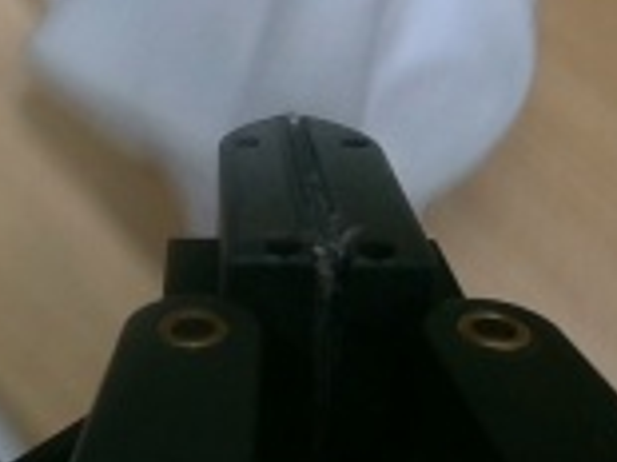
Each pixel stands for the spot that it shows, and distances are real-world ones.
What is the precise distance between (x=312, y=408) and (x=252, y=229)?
0.058ft

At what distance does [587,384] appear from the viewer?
0.070 metres

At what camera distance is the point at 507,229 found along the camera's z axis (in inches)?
6.58

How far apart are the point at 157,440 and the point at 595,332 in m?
0.122

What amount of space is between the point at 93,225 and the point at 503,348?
0.298 feet

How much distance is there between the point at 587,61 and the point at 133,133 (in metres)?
0.096

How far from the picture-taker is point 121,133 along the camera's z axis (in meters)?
0.148

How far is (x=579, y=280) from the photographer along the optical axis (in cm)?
16.8

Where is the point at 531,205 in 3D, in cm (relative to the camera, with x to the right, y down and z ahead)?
(4.1, -0.5, 17.0)

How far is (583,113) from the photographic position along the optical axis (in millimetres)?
179

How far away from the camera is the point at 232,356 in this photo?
7.1 centimetres

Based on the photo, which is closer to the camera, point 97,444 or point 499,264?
point 97,444

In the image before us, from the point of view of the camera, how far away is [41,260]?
14.3 cm

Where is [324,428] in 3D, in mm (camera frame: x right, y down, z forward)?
(1, 18, 85)

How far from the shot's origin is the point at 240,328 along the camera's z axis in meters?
0.075

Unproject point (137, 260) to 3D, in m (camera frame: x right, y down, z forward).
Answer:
(-0.030, 0.005, 0.147)

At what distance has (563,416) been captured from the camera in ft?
0.219

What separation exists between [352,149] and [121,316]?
5.9 cm
